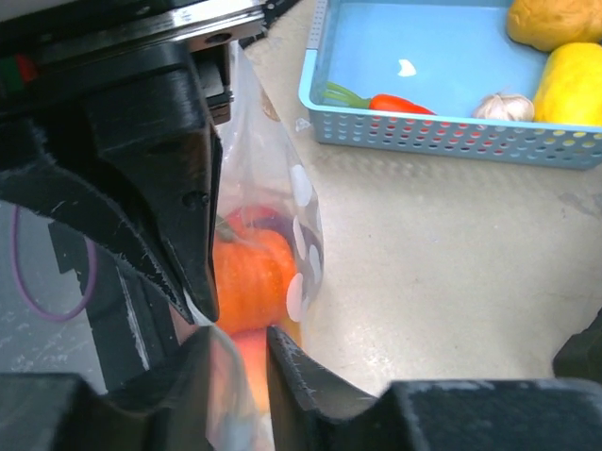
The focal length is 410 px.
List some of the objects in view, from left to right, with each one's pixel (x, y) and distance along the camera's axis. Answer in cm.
red chili pepper: [380, 102]; 40.9 cm
garlic bulb: [506, 107]; 38.1 cm

